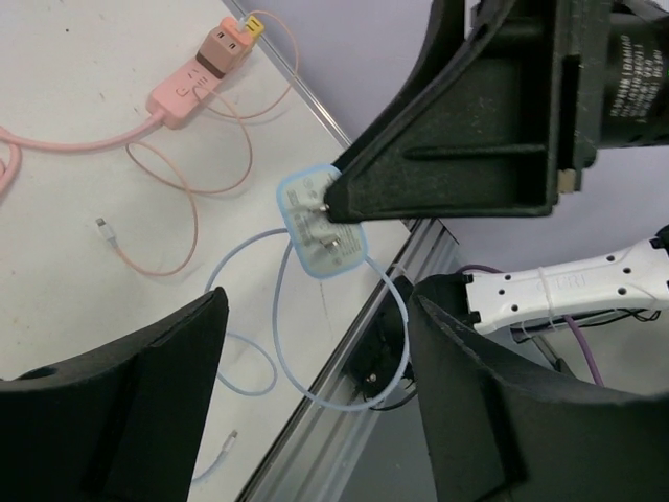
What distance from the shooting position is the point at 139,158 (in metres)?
0.454

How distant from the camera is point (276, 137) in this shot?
60.2 centimetres

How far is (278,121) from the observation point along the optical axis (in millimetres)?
618

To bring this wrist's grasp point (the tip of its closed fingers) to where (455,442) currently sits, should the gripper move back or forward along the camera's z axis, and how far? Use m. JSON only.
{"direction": "back", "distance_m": 0.060}

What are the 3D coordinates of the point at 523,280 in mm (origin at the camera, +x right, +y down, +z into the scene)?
(209, 30, 447)

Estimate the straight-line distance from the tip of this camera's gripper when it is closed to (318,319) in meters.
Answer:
0.383

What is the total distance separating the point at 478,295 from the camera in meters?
0.459

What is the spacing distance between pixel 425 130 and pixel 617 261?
1.240 ft

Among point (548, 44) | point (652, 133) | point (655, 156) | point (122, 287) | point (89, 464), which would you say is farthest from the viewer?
point (655, 156)

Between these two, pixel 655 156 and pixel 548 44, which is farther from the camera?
pixel 655 156

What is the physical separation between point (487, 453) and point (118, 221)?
16.81 inches

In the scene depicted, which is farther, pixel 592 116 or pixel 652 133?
pixel 652 133

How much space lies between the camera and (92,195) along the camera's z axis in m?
0.406

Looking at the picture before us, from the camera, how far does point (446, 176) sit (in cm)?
15.1

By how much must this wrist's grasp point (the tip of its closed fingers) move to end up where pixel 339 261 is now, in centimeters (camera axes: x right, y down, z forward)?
(0.8, -1.4, 1.2)

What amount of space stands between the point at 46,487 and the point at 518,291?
45.5 centimetres

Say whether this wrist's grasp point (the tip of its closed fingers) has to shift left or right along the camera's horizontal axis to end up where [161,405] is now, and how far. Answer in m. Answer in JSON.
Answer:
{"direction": "left", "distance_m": 0.034}

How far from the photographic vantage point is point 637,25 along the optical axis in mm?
157

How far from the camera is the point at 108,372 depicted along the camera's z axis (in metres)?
0.076

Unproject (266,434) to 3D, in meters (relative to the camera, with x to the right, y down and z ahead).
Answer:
(-0.070, 0.190, 0.428)

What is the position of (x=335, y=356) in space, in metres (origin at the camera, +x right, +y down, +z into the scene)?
(0.003, 0.132, 0.527)

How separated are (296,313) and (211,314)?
0.383 m

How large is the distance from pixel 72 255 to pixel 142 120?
186mm

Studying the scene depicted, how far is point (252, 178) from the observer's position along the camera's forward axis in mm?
545

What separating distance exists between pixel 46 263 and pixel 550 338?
90.3cm

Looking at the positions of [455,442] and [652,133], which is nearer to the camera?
[455,442]

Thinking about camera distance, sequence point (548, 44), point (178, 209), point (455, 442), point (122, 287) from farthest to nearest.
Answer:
point (178, 209)
point (122, 287)
point (548, 44)
point (455, 442)
